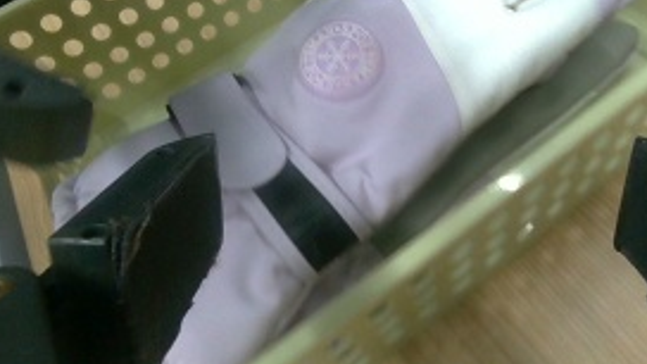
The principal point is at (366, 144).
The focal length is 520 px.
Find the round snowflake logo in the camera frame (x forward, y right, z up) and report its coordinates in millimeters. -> (172, -8, 30)
